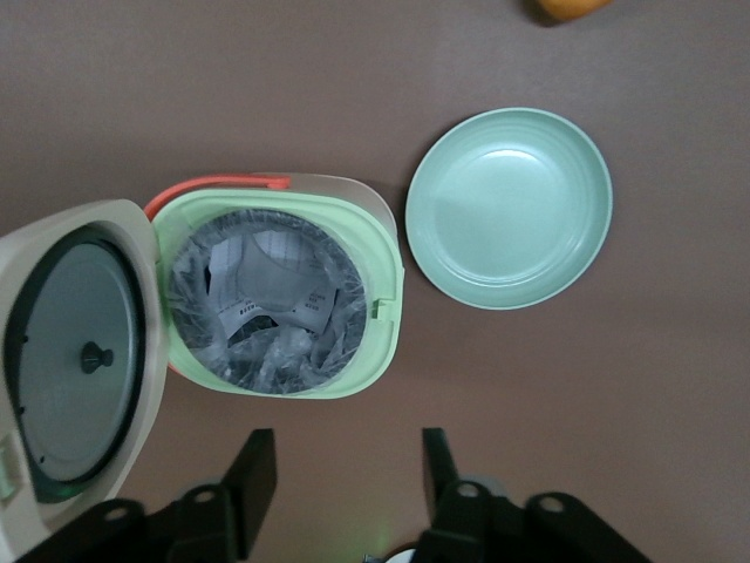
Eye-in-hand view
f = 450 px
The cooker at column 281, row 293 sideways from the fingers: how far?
To be in line with the cooker at column 281, row 293, the fingertips should slide 6.6 centimetres to the left.

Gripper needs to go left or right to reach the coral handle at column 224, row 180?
To line up with the coral handle at column 224, row 180, the gripper must shift left.

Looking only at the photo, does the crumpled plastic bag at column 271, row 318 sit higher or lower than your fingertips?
In the photo, the crumpled plastic bag at column 271, row 318 appears higher than the fingertips.

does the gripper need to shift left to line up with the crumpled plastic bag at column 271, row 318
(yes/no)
Yes.

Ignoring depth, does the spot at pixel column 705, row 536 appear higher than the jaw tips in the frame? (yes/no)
No.

